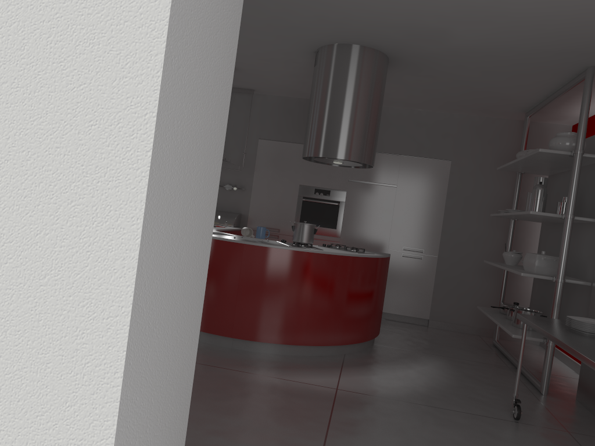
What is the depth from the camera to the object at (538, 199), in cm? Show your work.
Edges: (540, 182), (536, 212)
True size across the view ≈ 25.6 cm
Size in the image = √((540 − 536)² + (212 − 182)²) = 30 px
Focal length ≈ 520 px
Depth = focal length × true size ÷ size in the image = 520 × 25.6 ÷ 30 = 443.7 cm
